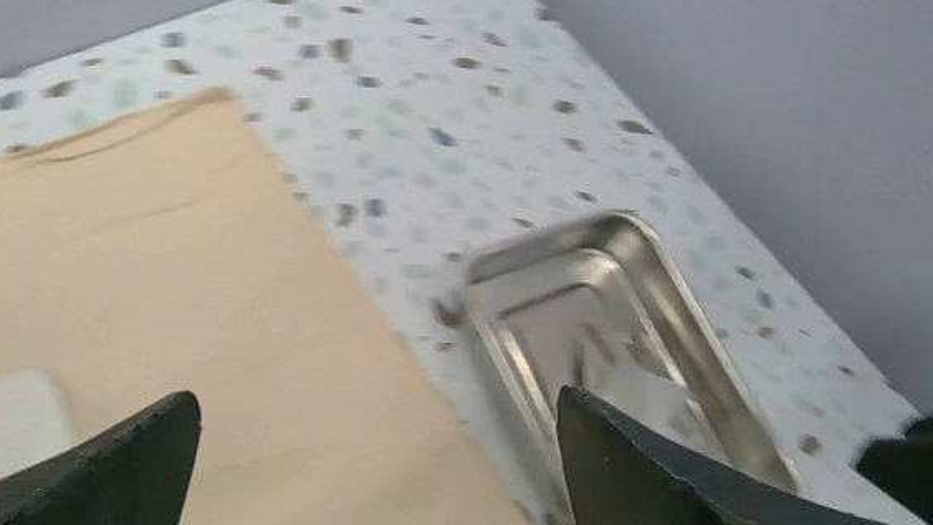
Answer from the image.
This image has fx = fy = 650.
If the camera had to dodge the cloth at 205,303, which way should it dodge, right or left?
right
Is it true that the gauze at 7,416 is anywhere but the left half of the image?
no
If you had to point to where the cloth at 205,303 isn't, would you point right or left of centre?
right
